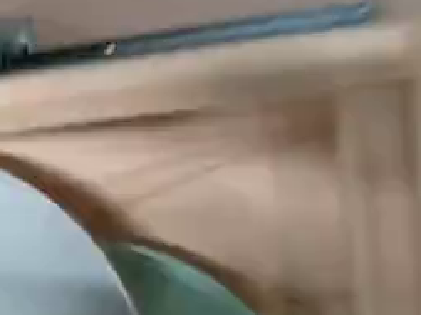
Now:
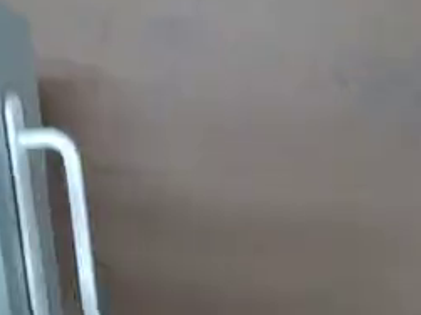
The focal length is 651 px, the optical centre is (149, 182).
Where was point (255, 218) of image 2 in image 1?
out of view
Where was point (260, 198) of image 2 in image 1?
out of view
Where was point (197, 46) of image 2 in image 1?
out of view
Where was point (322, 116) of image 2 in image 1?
out of view
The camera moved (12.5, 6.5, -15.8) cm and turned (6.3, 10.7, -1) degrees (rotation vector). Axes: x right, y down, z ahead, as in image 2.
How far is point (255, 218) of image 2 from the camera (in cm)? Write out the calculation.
Same point in image 1: out of view, so can't triangulate
Depth ≈ 60.5 cm
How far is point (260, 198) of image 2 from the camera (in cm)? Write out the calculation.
Same point in image 1: out of view, so can't triangulate
Depth ≈ 60.3 cm
